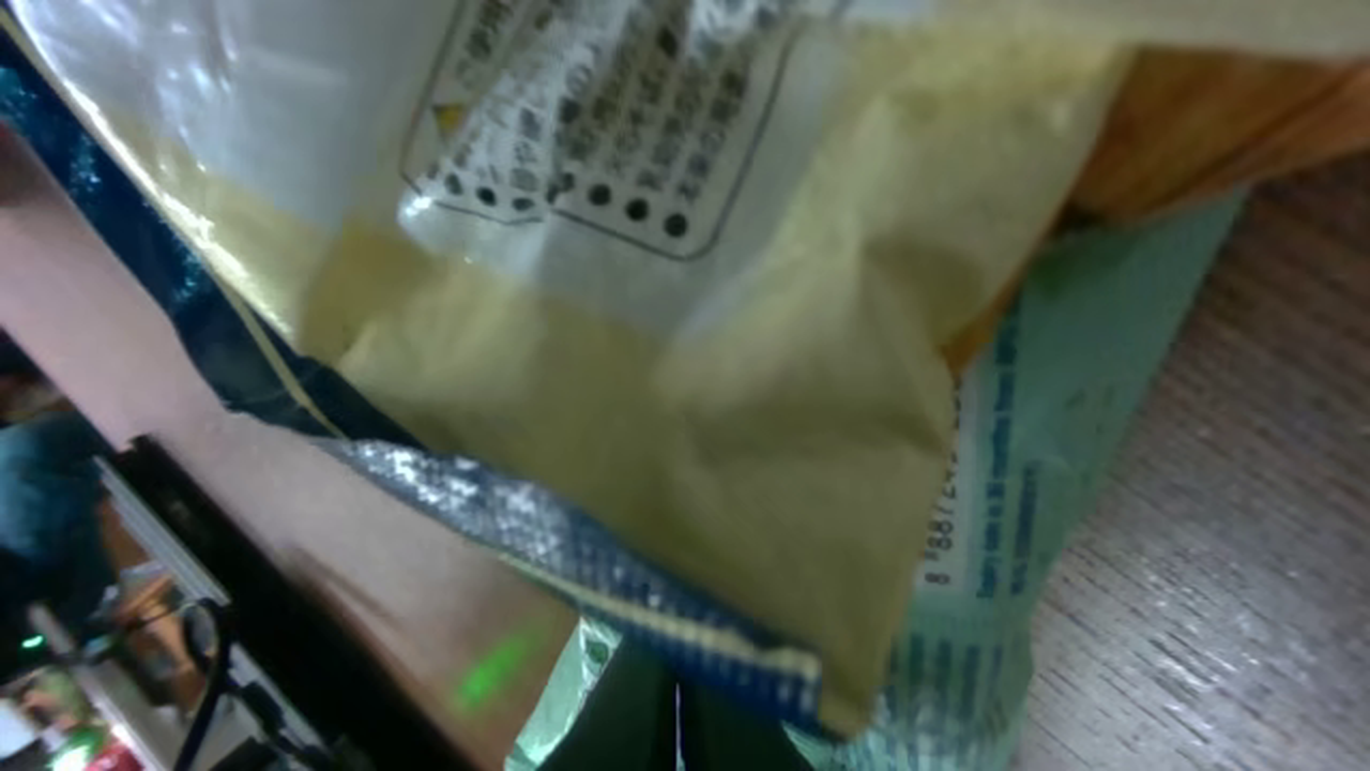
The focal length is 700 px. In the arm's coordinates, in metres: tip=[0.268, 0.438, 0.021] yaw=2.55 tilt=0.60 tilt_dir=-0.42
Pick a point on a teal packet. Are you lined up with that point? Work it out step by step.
Teal packet: pixel (1071, 493)
Going straight down, the gripper lands at: (778, 518)
Gap right in the image ≈ 0.038 m
Gap up in the image ≈ 0.026 m
Image right, in the arm's axes = (cos(yaw), sin(yaw)) = (cos(2.55), sin(2.55)) = (-0.830, 0.558)
Image up, in the arm's axes = (-sin(yaw), cos(yaw)) = (-0.558, -0.830)
Move = gap right × image right + gap up × image up = 0.038 × (-0.830, 0.558) + 0.026 × (-0.558, -0.830) = (-0.046, 0.000) m
Goal = tip + move = (0.268, 0.438) + (-0.046, 0.000) = (0.222, 0.438) m
Length of the move = √((-0.046)² + 0.000²) = 0.046 m
Lined up (within 0.02 m)? 0.046 ≥ 0.02, so no
